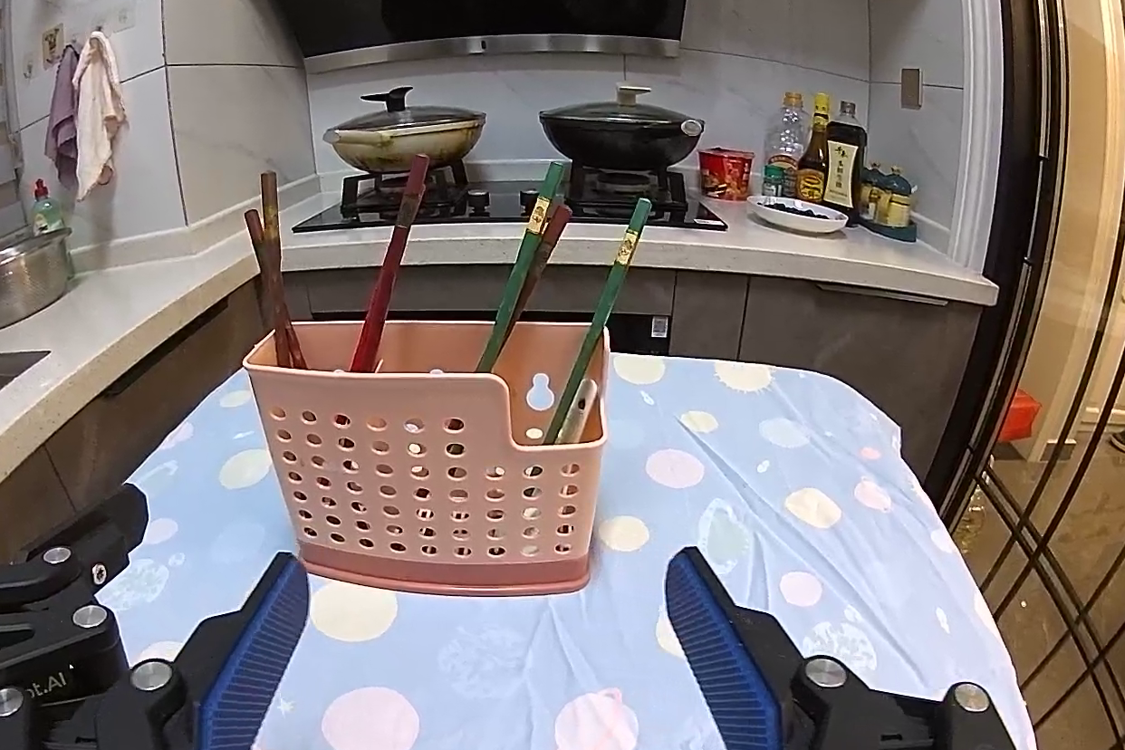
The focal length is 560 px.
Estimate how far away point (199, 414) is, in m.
0.515
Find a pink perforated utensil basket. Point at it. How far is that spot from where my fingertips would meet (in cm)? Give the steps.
Where the fingertips would meet: at (492, 570), depth ~ 12.9 cm
Pink perforated utensil basket: at (416, 479), depth ~ 28.7 cm
Ahead = object depth - fingertip depth = 28.7 - 12.9 = 15.8 cm
Right of the fingertips ~ -3.8 cm
Down from the fingertips ~ -0.4 cm
Distance = sqrt(ahead**2 + right**2 + down**2) = sqrt(15.8**2 + (-3.8)**2 + (-0.4)**2) = 16.3 cm
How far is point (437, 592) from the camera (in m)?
0.326
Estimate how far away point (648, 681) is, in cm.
26.6
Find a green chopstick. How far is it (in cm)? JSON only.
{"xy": [642, 209], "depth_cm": 28.0}
